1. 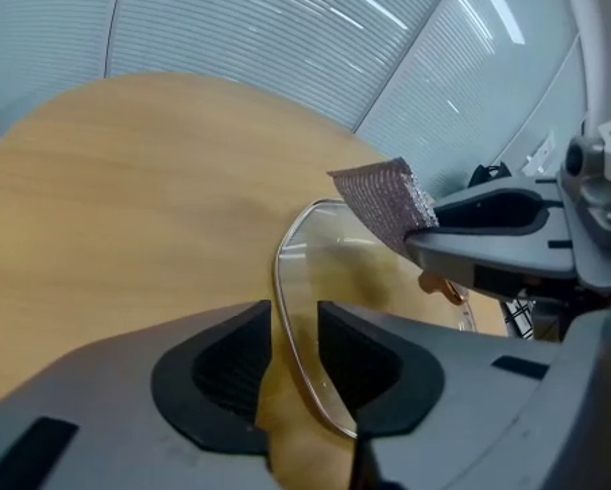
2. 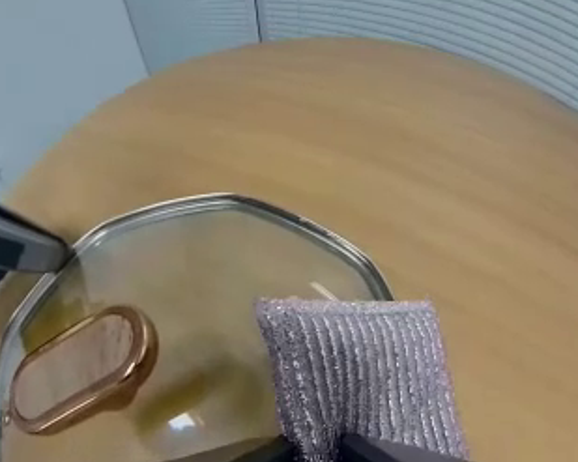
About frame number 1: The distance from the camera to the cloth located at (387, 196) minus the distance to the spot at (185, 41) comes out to -10 inches.
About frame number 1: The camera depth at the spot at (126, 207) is 5 inches.
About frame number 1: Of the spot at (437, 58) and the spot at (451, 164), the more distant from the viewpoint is the spot at (451, 164).
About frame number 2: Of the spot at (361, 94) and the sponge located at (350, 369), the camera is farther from the spot at (361, 94).
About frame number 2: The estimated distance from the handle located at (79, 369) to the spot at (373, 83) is 17 inches.
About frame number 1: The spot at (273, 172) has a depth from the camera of 10 inches.
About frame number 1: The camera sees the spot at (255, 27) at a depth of 16 inches.
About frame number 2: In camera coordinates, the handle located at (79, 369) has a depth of 3 inches.
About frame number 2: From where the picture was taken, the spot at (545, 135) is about 11 inches away.
